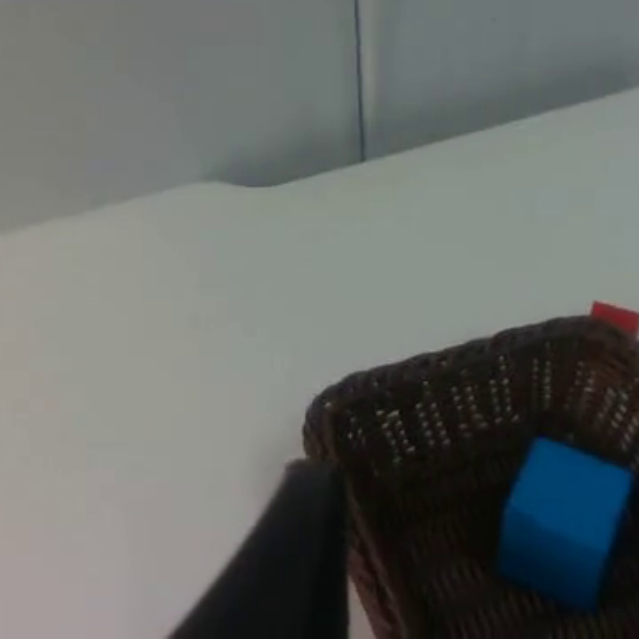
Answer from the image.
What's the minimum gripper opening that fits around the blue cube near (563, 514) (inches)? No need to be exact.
2

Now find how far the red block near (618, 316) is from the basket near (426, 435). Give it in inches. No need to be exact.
6

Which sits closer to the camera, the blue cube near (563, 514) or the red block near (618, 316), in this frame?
blue cube

